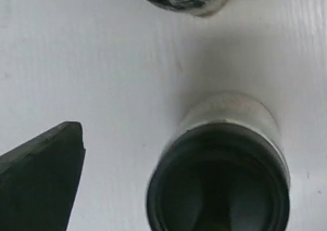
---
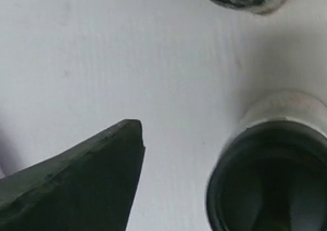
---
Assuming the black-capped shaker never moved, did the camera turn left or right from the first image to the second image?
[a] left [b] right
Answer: a
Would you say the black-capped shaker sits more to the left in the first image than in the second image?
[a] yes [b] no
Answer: a
